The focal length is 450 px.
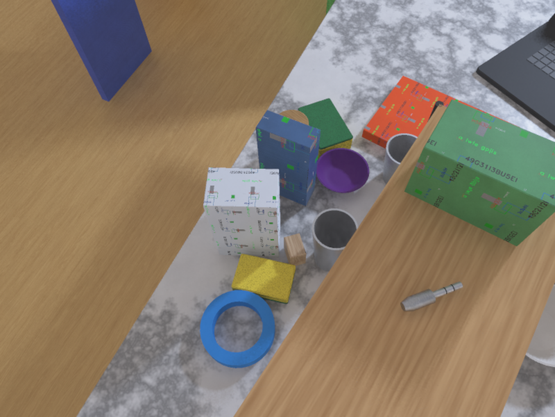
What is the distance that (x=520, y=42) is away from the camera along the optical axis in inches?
38.03

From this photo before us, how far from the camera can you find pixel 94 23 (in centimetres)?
167.1

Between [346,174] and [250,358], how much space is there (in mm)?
369

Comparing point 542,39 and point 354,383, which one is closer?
point 354,383

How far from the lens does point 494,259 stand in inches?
16.33

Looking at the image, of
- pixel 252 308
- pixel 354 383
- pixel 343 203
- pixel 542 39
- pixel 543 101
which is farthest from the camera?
pixel 542 39

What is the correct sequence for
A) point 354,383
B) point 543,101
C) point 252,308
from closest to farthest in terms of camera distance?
point 354,383 → point 252,308 → point 543,101

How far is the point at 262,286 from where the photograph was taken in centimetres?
69.9

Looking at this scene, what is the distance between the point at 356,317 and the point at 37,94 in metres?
2.00

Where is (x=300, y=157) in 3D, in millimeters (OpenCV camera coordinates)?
(35, -77, 674)

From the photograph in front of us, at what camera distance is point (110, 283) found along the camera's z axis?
1523 millimetres

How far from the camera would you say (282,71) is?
1.98m

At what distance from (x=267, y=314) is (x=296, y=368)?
1.014 feet

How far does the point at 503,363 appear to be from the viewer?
0.37 metres

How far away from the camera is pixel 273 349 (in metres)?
0.68

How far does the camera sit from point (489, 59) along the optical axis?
94.5 cm

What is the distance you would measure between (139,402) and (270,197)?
0.35m

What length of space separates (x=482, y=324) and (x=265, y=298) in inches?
14.98

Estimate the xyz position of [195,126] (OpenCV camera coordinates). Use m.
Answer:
(-0.339, -0.339, 1.844)

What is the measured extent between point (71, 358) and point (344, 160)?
3.650 ft

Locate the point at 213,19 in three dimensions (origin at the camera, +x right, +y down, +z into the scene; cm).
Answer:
(-30.9, -91.1, 215.8)

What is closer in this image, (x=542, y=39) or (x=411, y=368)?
(x=411, y=368)
